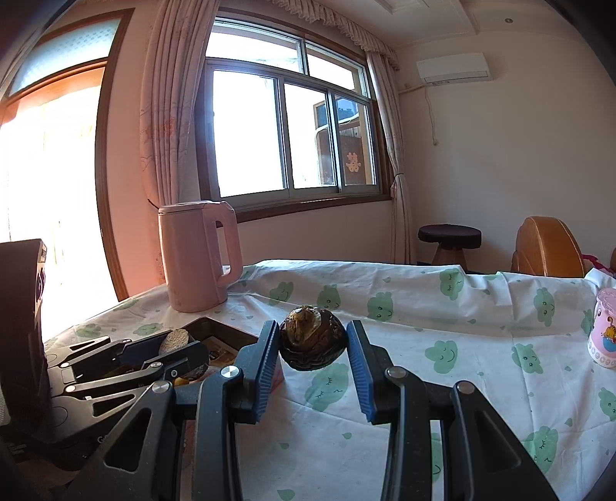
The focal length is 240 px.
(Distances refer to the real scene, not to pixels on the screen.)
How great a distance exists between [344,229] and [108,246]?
1.611 metres

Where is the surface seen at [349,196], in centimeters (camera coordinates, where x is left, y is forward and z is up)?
(-31.8, 185.0, 56.2)

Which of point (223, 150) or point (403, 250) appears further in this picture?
point (403, 250)

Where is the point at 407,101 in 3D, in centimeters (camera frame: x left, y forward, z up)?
(-107.4, 198.5, 181.5)

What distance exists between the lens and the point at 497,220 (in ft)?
5.663

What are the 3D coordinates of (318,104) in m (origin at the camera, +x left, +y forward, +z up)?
(-0.062, 1.615, 1.323)

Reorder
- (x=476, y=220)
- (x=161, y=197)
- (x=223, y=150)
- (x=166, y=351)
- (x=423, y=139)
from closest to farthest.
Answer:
(x=166, y=351) → (x=161, y=197) → (x=223, y=150) → (x=476, y=220) → (x=423, y=139)

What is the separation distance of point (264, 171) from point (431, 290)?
135.1cm

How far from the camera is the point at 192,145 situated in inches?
38.37

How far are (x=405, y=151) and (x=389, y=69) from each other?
1002mm

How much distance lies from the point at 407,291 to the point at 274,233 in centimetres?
116.2

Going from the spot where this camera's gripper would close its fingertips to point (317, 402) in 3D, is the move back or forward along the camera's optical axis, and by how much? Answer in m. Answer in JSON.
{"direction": "forward", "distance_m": 0.085}

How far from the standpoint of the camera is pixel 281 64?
1.300m

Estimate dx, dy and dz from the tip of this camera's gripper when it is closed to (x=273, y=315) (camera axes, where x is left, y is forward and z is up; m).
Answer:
(0.065, 0.267, -0.049)

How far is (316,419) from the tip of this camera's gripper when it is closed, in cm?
12.7

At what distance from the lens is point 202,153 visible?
40.62 inches

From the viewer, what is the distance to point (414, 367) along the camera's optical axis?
242 mm

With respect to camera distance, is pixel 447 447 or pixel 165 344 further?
pixel 165 344

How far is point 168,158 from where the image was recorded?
0.833m

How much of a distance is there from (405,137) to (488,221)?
4.124 feet

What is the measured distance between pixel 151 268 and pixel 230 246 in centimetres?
80.4

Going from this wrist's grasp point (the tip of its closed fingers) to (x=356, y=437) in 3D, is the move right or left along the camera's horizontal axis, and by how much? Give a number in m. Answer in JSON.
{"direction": "right", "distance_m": 0.039}

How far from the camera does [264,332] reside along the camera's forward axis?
4.29 inches

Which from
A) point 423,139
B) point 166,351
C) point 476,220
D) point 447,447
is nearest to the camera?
point 447,447

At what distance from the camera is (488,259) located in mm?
1884

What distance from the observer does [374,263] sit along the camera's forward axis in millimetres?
422

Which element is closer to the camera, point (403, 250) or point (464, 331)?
point (464, 331)
